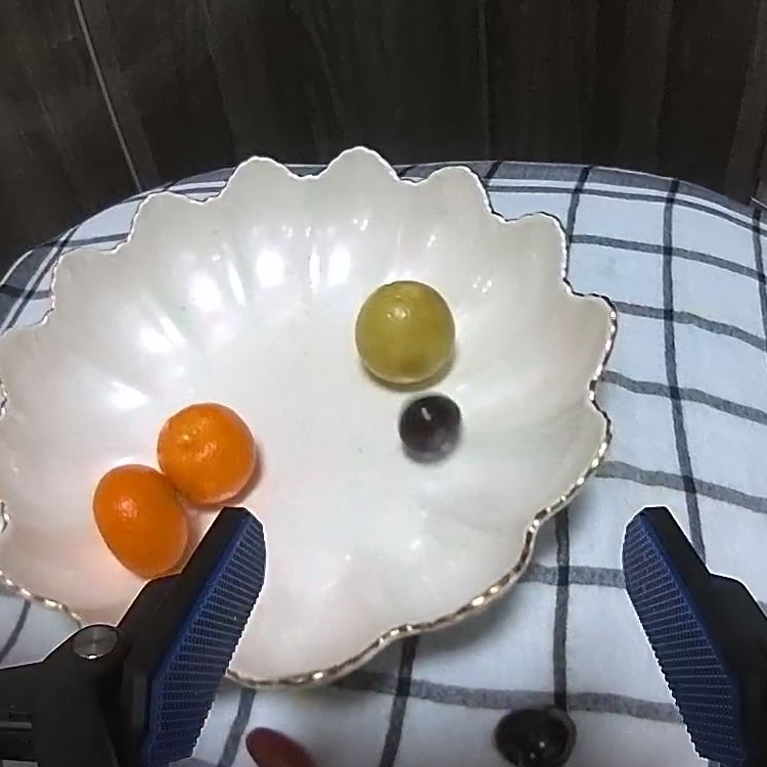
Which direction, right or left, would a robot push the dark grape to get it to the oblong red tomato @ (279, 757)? Left.
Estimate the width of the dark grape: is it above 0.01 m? Yep.
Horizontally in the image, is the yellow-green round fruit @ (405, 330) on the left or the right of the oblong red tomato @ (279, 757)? Right.
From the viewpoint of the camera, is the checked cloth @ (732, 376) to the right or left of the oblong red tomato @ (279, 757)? Right.
